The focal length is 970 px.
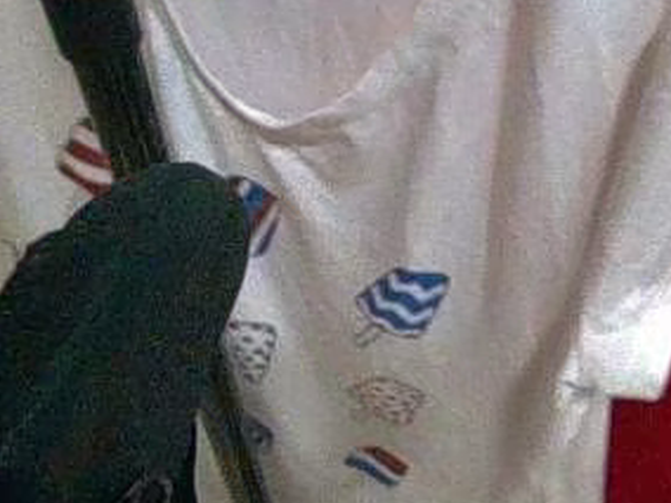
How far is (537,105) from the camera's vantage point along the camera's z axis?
350 mm

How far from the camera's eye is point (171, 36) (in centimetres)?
37.8

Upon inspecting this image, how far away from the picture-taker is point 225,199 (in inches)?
4.10

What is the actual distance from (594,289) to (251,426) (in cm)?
25.0

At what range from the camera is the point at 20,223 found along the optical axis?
51.2cm

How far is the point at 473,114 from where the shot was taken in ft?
1.217

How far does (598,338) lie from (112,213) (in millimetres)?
355

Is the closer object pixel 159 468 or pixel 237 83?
pixel 159 468

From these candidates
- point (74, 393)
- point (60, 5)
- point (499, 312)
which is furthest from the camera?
point (499, 312)

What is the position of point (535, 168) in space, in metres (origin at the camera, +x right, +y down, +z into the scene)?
(0.079, -0.032, 0.374)

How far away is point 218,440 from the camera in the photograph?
0.571 meters

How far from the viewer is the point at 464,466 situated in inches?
22.09

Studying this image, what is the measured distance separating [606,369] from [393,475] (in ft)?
0.679

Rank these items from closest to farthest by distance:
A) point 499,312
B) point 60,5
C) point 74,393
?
point 74,393 → point 60,5 → point 499,312

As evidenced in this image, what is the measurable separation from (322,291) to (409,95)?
0.138 meters

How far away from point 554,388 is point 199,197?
40.2 centimetres

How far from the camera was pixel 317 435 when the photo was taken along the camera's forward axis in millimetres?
581

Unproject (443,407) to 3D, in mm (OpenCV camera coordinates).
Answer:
(59, 83, 526)

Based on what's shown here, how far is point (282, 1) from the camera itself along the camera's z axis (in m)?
0.377

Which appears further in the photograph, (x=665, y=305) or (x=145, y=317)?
(x=665, y=305)

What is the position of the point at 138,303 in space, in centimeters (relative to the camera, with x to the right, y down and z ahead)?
(-1.6, 0.4, 8.2)

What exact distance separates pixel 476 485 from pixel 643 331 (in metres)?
0.192

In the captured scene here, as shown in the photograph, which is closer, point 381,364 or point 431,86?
point 431,86
